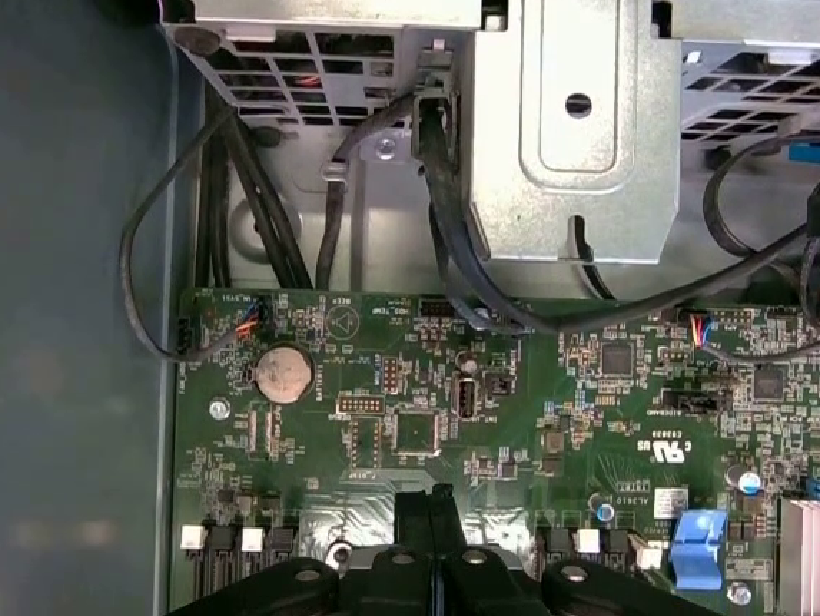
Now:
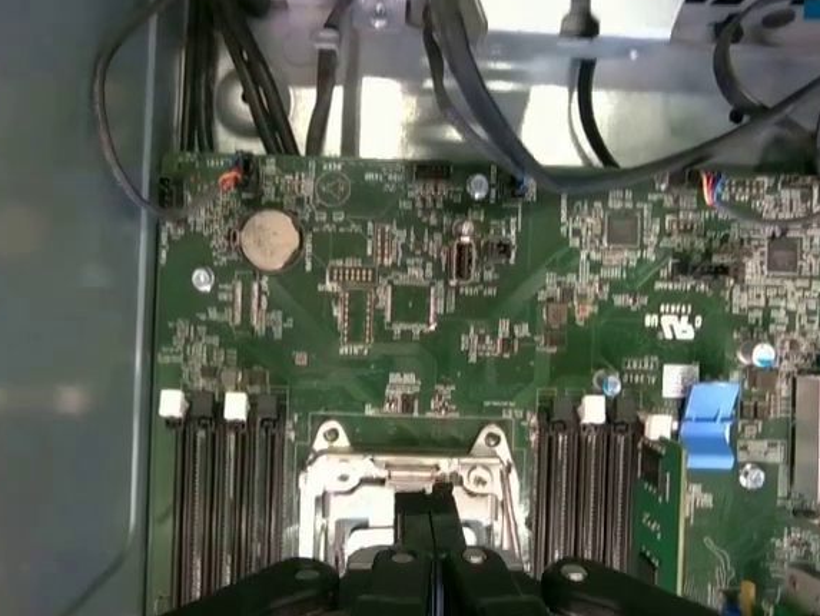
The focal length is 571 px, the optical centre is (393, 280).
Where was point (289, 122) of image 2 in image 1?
[299, 248]
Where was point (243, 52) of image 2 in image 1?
[257, 188]
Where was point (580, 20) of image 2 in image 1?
[576, 245]
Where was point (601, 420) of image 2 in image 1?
[596, 550]
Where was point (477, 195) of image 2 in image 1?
[479, 328]
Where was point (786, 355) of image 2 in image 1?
[771, 478]
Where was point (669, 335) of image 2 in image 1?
[660, 459]
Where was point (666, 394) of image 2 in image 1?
[657, 515]
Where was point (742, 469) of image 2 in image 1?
[729, 586]
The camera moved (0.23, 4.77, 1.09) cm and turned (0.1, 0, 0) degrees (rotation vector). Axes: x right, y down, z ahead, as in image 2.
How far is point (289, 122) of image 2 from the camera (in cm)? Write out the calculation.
Same point in image 1: (299, 248)
Lens distortion: small
Corrected for the turn = (299, 248) rotated by (-0.1, 0, 0) degrees = (299, 249)
Parallax in y = 249 - 122 = 127 px
Pixels from centre = 249 - 280 = -31 px
Depth = (focal length × move down - pixels from centre × move ahead) / parallax = (571 × 4.77 - (-31) × 1.09) / 127 = (2723.67 - (-33.79)) / 127 = 2757.46 / 127 = 21.7 cm
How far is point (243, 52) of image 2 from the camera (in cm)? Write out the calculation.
Same point in image 1: (257, 188)
Lens distortion: small
Corrected for the turn = (257, 188) rotated by (-0.1, 0, 0) degrees = (257, 189)
Parallax in y = 189 - 52 = 137 px
Pixels from centre = 189 - 280 = -91 px
Depth = (focal length × move down - pixels from centre × move ahead) / parallax = (571 × 4.77 - (-91) × 1.09) / 137 = (2723.67 - (-99.19)) / 137 = 2822.86 / 137 = 20.6 cm
